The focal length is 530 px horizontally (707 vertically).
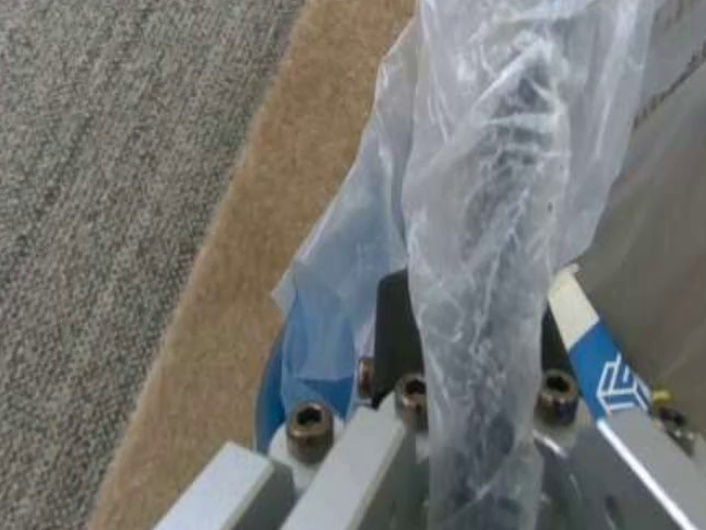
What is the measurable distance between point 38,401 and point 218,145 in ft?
0.554

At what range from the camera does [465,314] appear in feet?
0.333

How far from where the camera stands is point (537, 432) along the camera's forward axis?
0.323 ft

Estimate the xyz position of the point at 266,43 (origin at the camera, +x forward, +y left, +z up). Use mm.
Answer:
(423, 65, 130)

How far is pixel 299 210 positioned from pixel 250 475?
31.2 cm

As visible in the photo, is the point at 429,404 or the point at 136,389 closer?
the point at 429,404

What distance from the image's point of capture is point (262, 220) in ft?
1.259

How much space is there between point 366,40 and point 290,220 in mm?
132

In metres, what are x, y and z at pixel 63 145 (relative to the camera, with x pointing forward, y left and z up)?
(0.385, 0.197, 0.061)

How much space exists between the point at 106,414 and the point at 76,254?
8.3 cm

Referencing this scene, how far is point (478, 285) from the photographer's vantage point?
10.1 centimetres

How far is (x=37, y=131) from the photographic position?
385 mm

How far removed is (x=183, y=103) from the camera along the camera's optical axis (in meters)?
0.403

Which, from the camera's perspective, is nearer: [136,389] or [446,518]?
[446,518]

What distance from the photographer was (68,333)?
0.355 meters

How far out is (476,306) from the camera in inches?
3.98

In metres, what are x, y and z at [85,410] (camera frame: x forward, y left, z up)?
(0.345, 0.164, -0.068)

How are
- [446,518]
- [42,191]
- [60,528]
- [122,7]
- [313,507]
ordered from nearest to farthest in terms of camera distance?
[313,507] < [446,518] < [60,528] < [42,191] < [122,7]

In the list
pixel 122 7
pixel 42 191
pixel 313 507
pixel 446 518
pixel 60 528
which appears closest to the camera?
pixel 313 507

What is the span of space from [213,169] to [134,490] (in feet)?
0.550

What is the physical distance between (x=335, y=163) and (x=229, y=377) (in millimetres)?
138

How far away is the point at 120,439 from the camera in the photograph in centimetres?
34.3
